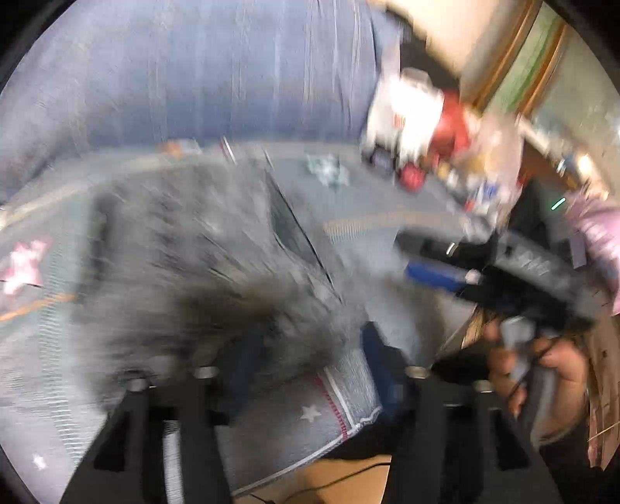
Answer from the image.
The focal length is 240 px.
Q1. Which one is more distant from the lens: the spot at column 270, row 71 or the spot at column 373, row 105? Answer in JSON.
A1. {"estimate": "spot at column 373, row 105"}

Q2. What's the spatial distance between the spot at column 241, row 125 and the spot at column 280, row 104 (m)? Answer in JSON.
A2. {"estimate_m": 0.101}

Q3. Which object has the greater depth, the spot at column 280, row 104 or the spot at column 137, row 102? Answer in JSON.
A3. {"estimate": "spot at column 280, row 104"}

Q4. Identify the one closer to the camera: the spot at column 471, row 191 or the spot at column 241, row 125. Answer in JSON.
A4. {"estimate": "spot at column 241, row 125"}

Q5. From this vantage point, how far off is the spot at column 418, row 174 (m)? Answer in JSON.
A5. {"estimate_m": 0.458}

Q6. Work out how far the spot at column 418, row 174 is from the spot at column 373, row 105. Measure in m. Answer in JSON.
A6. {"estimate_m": 0.268}

